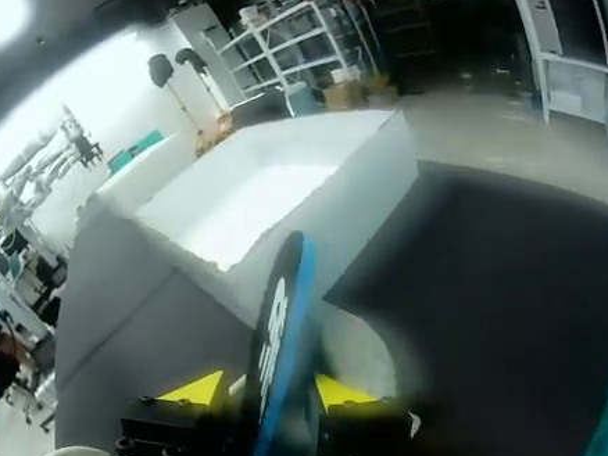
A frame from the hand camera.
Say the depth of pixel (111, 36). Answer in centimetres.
296.6 centimetres.

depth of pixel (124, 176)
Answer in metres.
0.760 metres.

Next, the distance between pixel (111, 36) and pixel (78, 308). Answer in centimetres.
453.7 centimetres.

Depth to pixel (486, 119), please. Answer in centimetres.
198.4 centimetres.

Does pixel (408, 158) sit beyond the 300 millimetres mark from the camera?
Yes.

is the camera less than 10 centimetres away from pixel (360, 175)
No.

